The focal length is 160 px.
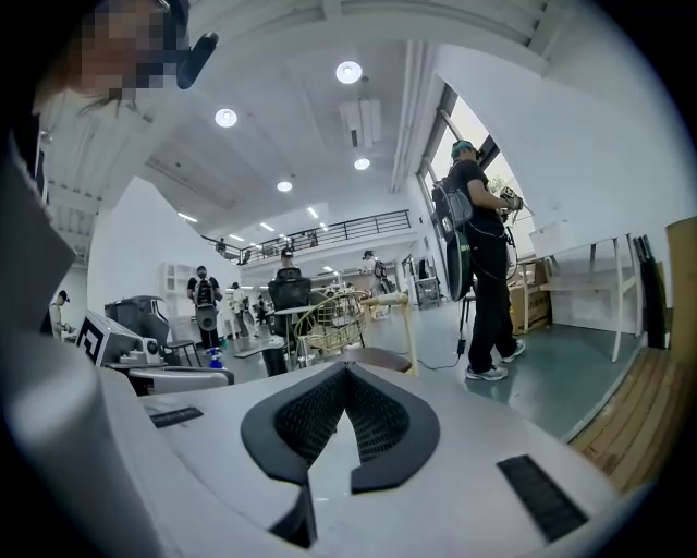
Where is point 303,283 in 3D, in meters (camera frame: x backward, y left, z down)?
(-1.941, 0.557, 0.081)

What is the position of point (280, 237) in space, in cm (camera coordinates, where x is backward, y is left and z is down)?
(-694.9, 310.1, -181.5)

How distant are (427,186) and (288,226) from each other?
18.847 feet

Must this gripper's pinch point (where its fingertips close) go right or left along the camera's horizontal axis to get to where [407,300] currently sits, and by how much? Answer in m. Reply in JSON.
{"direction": "right", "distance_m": 0.226}

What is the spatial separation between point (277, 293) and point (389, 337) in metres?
1.86

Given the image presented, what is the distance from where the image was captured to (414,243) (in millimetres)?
6215

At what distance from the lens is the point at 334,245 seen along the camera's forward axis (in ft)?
20.27

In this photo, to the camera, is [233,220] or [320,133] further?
[233,220]

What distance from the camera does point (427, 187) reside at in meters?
4.77

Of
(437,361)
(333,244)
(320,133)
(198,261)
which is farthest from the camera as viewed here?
(333,244)

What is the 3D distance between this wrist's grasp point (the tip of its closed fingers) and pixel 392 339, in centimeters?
256.9

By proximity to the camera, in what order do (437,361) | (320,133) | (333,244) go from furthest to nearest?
1. (333,244)
2. (320,133)
3. (437,361)

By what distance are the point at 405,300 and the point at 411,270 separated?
547.9cm

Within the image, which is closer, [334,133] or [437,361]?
[437,361]

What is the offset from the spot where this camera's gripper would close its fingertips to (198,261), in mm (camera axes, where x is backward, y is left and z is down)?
(-3129, 3757, -460)

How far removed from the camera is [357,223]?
6319 millimetres

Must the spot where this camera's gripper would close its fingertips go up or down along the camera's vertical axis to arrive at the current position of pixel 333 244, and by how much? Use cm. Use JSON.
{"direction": "up", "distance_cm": 130.3}

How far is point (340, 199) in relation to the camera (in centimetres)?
651.4

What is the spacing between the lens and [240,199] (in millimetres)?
6102

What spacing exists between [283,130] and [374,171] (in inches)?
139.07

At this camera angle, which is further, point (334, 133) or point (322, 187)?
point (322, 187)

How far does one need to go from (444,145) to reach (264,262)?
23.388 ft

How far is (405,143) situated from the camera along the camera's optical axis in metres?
3.85

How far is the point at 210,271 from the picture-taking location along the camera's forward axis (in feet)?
11.86

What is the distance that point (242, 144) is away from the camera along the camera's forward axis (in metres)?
3.65

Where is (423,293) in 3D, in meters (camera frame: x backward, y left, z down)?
(-4.621, -2.204, 0.492)

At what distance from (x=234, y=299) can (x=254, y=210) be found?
4.63 meters
